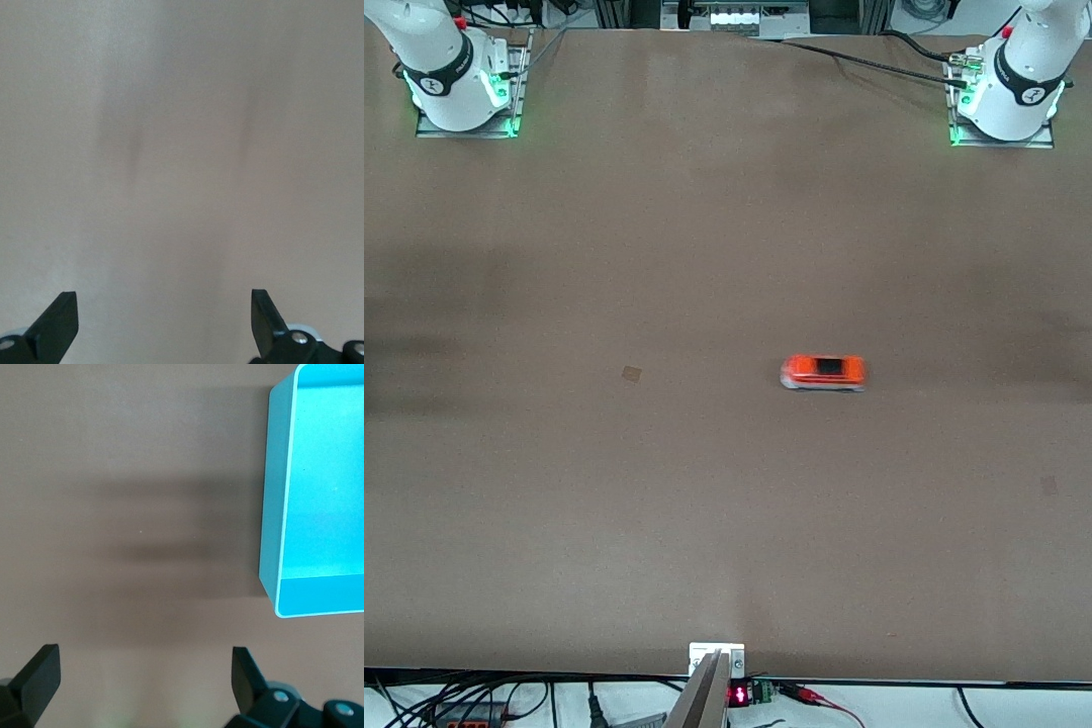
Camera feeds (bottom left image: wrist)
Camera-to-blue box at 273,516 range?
41.2 cm, roughly.
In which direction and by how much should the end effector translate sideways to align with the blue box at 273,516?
Roughly 16.1 cm right.
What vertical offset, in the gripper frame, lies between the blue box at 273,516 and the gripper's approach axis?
I'd say 7.4 cm up.
